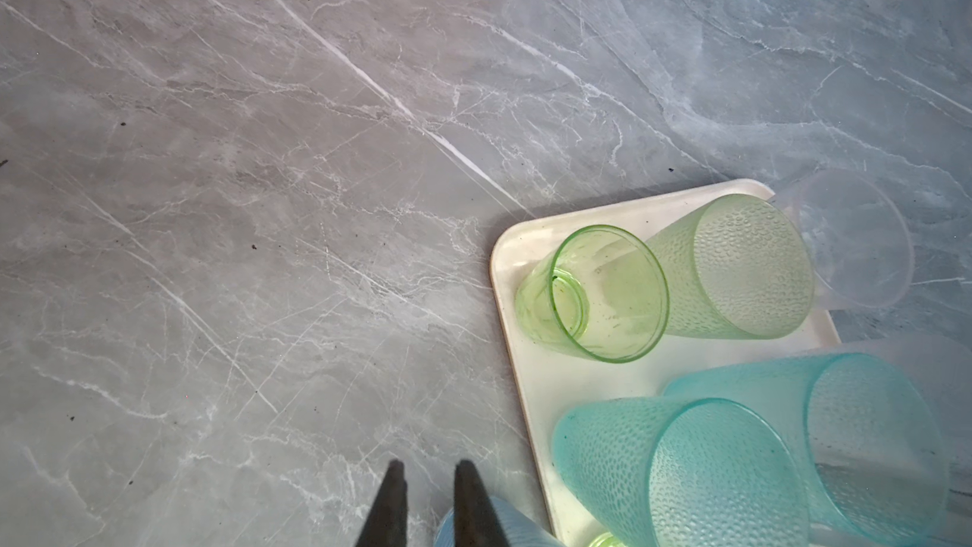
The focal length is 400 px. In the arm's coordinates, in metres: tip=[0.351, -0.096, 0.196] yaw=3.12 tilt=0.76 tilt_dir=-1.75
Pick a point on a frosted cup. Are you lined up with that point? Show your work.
Frosted cup: at (865, 212)
Where the gripper would land, going straight down: (387, 418)
Offset right in the picture ≈ 0.311 m
Offset up in the picture ≈ 0.123 m
Picture right, in the arm's axes = (cos(yaw), sin(yaw)) = (cos(3.12), sin(3.12)) = (-1.000, 0.022)
Picture up, in the arm's axes = (-sin(yaw), cos(yaw)) = (-0.022, -1.000)
Move = offset right · picture right + offset up · picture up = 0.311 · (-1.000, 0.022) + 0.123 · (-0.022, -1.000) = (-0.314, -0.116) m
Target = tip + move = (0.351, -0.096) + (-0.314, -0.116) = (0.037, -0.212) m
Length of the move = √((-0.314)² + (-0.116)²) = 0.335 m
Lined up (within 0.02 m)? 0.335 ≥ 0.02, so no
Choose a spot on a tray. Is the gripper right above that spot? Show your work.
Tray: at (559, 381)
Where the gripper would land, going straight down: (387, 418)
Offset right in the picture ≈ 0.123 m
Offset up in the picture ≈ 0.023 m
Picture right, in the arm's axes = (cos(yaw), sin(yaw)) = (cos(3.12), sin(3.12)) = (-1.000, 0.022)
Picture up, in the arm's axes = (-sin(yaw), cos(yaw)) = (-0.022, -1.000)
Move = offset right · picture right + offset up · picture up = 0.123 · (-1.000, 0.022) + 0.023 · (-0.022, -1.000) = (-0.124, -0.020) m
Target = tip + move = (0.351, -0.096) + (-0.124, -0.020) = (0.227, -0.116) m
Length of the move = √((-0.124)² + (-0.020)²) = 0.126 m
Lined up (within 0.02 m)? 0.126 ≥ 0.02, so no
